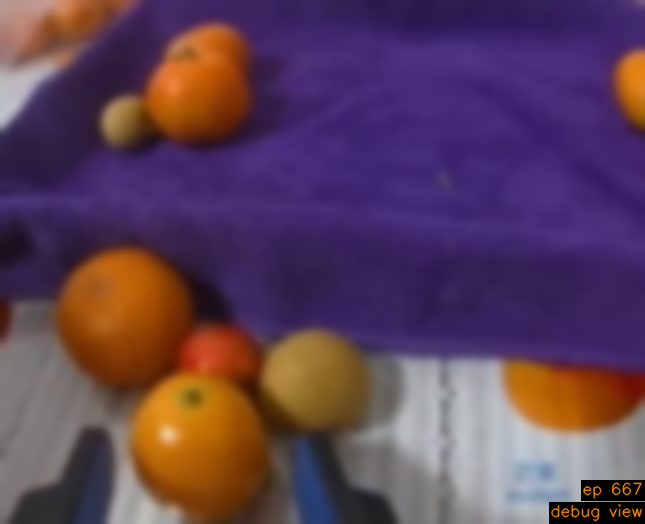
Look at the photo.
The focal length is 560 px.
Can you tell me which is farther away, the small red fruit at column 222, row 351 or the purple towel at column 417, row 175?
the purple towel
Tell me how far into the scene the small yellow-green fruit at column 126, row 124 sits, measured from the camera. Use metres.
0.223 m
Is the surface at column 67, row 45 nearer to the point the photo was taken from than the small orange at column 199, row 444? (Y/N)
N
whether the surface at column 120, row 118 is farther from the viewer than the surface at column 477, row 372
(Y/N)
Y
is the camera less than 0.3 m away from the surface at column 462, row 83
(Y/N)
Y
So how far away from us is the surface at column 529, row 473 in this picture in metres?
0.127 m
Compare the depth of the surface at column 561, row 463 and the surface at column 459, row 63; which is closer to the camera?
the surface at column 561, row 463
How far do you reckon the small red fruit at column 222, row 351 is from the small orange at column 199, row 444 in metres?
0.034 m
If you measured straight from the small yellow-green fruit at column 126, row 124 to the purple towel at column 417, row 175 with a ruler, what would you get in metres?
0.123 m
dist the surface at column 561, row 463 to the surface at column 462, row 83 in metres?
0.179 m
